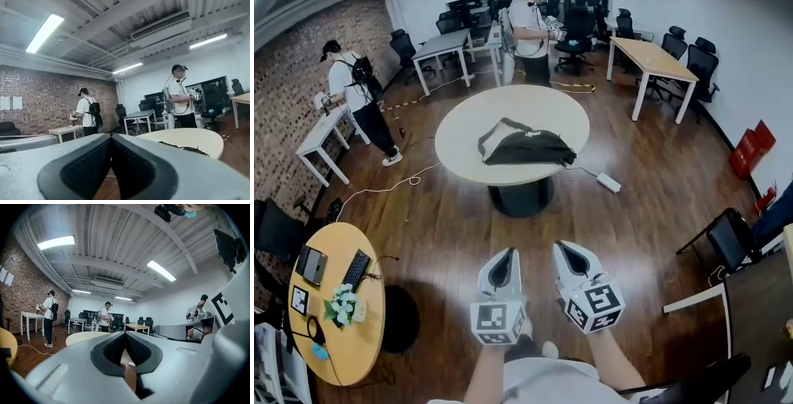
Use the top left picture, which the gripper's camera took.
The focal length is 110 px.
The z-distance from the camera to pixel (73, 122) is 3.14 m.
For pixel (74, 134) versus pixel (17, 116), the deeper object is pixel (74, 134).
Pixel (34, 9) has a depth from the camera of 1.24 m.
